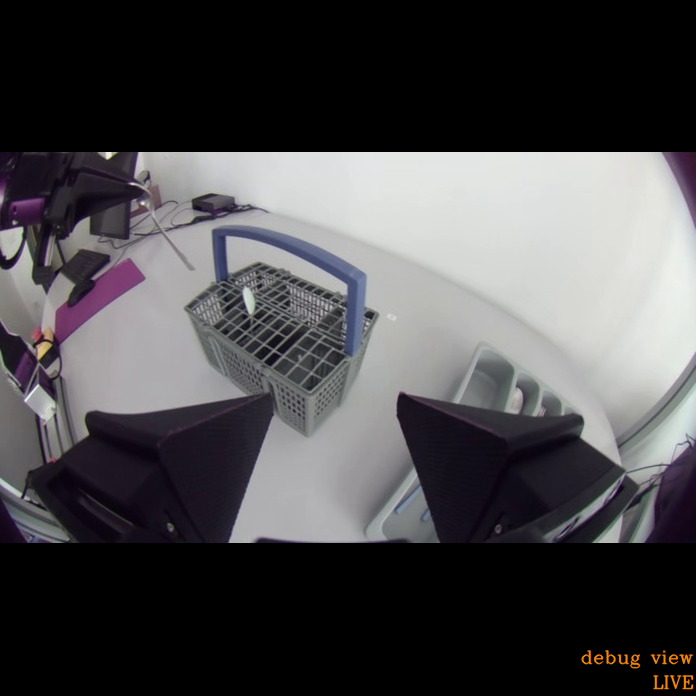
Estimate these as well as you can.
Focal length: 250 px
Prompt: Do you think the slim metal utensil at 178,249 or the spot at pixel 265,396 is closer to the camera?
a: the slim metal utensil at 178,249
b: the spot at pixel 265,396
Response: b

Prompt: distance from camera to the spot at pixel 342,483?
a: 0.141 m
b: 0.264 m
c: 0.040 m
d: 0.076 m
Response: b

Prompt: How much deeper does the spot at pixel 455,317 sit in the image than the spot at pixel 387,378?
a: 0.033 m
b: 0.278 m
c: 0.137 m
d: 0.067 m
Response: c

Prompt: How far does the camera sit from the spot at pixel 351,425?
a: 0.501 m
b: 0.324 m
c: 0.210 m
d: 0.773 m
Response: b

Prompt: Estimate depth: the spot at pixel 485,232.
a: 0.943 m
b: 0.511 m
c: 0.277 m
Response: b

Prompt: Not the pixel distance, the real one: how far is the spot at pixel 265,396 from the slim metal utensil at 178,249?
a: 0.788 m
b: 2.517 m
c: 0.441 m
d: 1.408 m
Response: a

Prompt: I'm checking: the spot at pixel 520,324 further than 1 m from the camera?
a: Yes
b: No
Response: b

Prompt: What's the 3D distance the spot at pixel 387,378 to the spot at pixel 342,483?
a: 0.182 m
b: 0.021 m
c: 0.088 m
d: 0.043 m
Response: a

